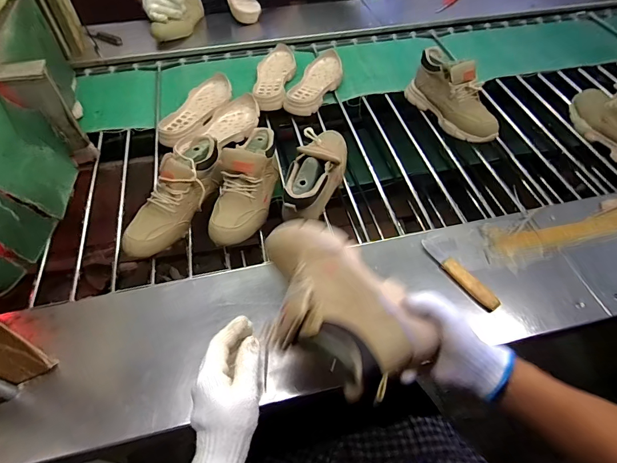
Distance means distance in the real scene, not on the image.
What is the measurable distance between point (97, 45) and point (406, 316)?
1207 millimetres

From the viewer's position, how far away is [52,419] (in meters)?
0.568

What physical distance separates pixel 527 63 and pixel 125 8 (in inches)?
55.63

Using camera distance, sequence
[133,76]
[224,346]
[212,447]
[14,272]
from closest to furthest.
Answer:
1. [212,447]
2. [224,346]
3. [14,272]
4. [133,76]

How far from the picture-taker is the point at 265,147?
0.767 metres

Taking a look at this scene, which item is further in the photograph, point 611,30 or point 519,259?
point 611,30

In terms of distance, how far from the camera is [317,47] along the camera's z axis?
121.2cm

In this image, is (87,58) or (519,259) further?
(87,58)

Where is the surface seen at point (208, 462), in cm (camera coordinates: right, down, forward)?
(-10.1, 23.4, 37.6)

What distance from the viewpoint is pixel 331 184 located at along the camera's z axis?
30.20 inches

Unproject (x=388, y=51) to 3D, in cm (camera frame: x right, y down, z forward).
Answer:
(25.0, -56.1, 115.7)

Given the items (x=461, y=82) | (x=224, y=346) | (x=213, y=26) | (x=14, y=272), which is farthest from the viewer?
(x=213, y=26)

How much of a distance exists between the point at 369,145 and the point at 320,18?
0.489 m

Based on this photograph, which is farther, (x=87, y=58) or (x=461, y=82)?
(x=87, y=58)

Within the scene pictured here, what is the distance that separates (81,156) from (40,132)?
9.2 centimetres

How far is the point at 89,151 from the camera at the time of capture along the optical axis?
2.759 feet

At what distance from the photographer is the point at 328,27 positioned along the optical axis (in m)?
1.275

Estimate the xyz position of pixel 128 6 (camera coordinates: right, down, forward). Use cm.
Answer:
(-65.6, -81.7, 134.3)

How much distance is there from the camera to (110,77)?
3.551ft

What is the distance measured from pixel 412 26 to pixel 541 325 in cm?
110.4

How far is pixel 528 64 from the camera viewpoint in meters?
1.203

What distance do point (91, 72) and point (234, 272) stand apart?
2.804ft

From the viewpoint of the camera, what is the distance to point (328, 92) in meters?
1.046
